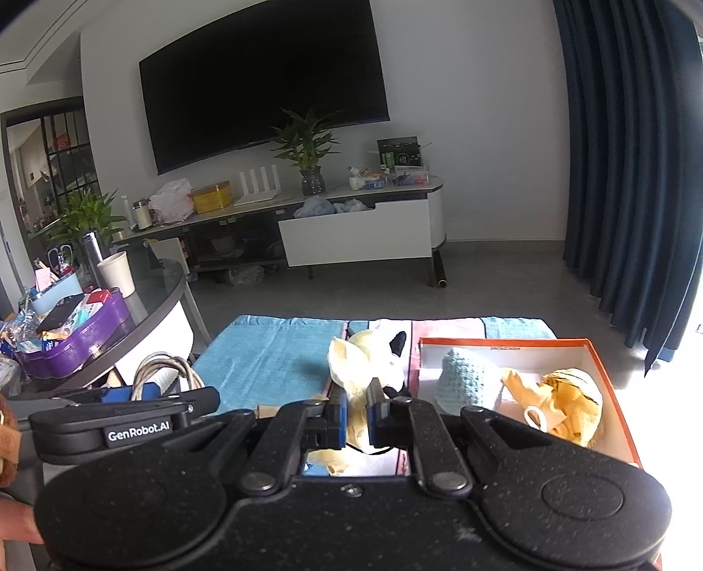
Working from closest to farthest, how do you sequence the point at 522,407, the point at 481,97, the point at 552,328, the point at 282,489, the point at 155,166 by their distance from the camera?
the point at 282,489 → the point at 522,407 → the point at 552,328 → the point at 481,97 → the point at 155,166

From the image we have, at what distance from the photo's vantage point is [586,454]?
5.5 cm

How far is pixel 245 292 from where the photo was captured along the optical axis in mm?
1622

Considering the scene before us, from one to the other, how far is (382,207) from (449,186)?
0.522 metres

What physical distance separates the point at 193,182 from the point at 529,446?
2003 millimetres

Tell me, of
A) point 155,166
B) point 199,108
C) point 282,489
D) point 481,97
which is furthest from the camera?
point 155,166

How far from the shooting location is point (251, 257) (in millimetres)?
1531

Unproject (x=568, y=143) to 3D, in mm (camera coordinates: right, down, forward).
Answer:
(1048, -803, 1192)

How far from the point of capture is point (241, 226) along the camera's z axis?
1.428m

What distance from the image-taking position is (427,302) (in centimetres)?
130.8

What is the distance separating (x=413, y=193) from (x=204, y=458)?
1.263 metres

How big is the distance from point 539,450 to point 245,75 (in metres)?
1.778

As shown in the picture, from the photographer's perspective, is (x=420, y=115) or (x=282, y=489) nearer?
(x=282, y=489)

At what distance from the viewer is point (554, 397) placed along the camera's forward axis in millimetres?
278

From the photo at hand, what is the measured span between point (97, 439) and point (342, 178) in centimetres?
156.8

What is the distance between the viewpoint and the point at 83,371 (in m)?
0.434

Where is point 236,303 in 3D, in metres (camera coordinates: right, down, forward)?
(-0.577, -0.021, 1.540)

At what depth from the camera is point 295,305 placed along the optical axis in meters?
1.437

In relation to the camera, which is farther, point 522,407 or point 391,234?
point 391,234

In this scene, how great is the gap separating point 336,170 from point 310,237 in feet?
1.549

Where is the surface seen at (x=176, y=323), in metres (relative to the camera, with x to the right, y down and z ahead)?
(-0.468, 0.039, 0.776)

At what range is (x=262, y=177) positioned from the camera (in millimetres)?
1560

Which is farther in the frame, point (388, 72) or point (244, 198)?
point (244, 198)
